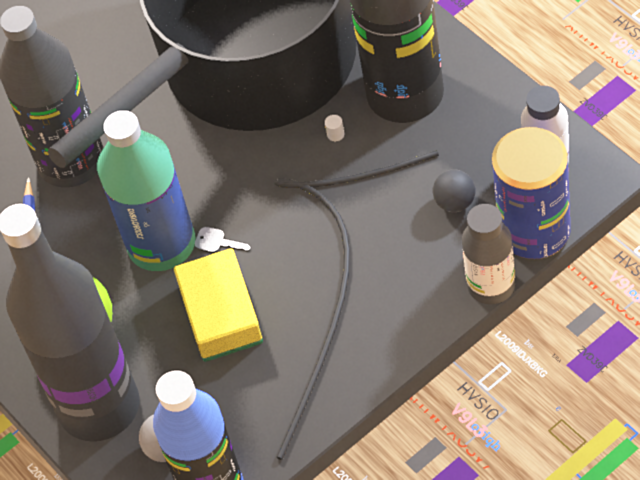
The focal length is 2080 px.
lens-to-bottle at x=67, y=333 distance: 171cm
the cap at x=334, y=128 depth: 199cm
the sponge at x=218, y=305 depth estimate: 188cm
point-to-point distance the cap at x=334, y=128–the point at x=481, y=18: 93cm
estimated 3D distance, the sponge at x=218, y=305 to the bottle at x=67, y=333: 21cm
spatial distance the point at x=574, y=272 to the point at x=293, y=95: 75cm
